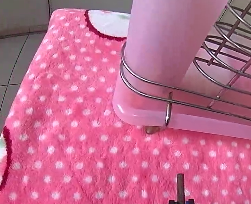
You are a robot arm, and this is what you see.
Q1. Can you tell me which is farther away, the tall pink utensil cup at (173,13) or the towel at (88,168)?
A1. the towel

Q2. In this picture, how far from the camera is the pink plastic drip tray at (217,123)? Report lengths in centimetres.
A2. 18.9 centimetres

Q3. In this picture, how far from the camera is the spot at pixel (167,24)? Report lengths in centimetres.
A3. 12.4 centimetres

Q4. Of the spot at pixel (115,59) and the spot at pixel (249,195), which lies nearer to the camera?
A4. the spot at pixel (249,195)

